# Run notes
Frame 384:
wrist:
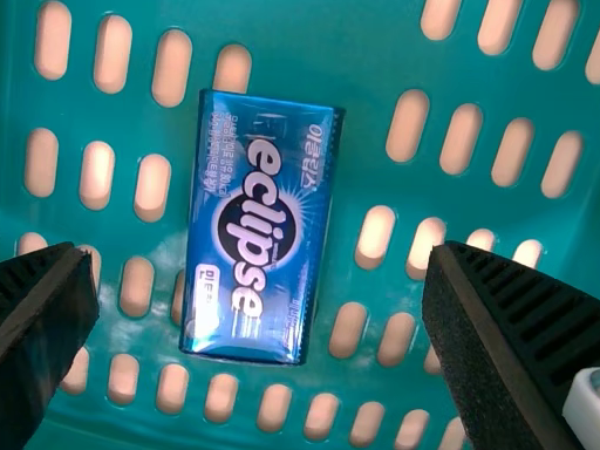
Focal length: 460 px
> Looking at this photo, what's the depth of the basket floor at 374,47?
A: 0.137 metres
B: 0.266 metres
A: 0.137 metres
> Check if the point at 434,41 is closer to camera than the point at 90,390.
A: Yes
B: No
A: Yes
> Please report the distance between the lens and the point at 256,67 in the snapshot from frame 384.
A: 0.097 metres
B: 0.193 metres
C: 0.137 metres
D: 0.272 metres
C: 0.137 metres
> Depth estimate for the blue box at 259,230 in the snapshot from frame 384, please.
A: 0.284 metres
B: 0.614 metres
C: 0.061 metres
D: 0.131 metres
D: 0.131 metres
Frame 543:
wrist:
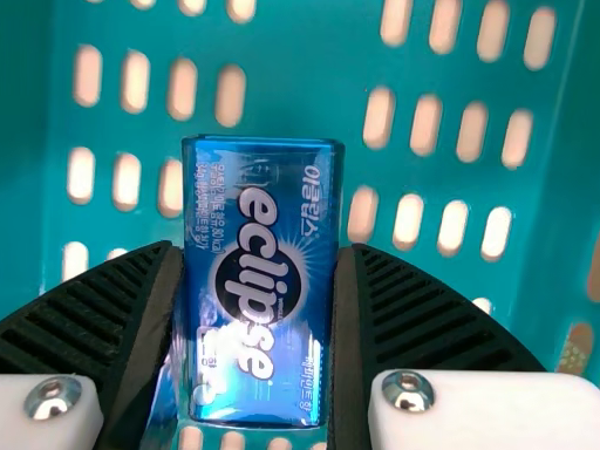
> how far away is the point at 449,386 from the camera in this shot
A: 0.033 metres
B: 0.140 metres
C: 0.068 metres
C: 0.068 metres
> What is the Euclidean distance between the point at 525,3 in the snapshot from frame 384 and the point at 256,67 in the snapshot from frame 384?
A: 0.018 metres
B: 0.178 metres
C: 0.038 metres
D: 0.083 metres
D: 0.083 metres
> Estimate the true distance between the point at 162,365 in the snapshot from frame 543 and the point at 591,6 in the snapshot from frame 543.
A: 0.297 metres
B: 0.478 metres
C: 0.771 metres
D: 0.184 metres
D: 0.184 metres
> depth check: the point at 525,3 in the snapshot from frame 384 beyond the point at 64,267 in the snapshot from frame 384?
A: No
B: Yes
B: Yes
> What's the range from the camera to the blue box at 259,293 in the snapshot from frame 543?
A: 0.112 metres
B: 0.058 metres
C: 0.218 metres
A: 0.112 metres
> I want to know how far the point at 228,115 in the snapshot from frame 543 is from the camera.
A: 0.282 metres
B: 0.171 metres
B: 0.171 metres
